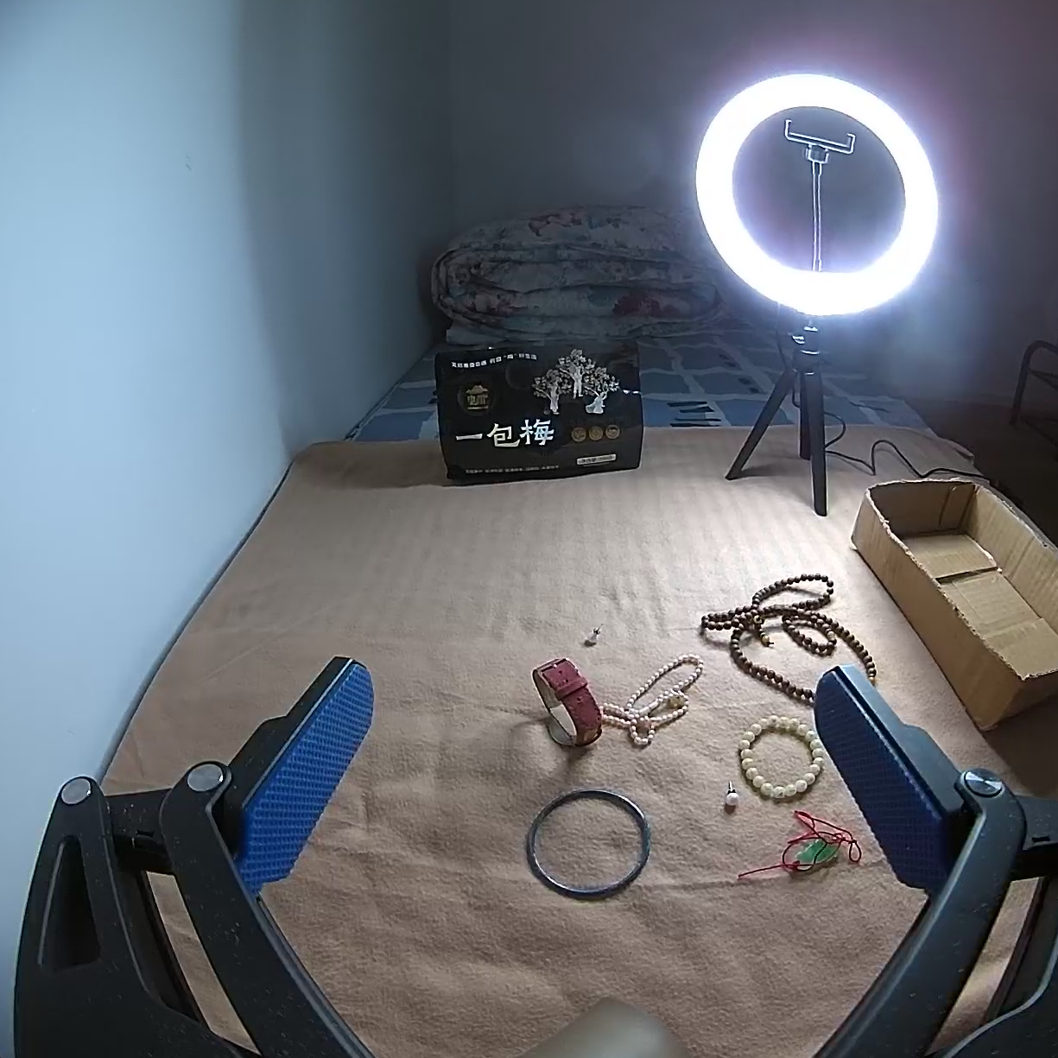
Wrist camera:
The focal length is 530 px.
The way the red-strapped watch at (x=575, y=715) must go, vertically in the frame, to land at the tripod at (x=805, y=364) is up.
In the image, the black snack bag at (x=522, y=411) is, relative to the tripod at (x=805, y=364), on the left.
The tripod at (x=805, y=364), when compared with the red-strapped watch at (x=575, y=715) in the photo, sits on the right.
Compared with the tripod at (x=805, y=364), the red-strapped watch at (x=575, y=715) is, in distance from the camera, closer.
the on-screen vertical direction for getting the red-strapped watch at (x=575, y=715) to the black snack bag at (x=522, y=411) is up
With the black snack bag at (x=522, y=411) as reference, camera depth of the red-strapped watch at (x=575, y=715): closer.
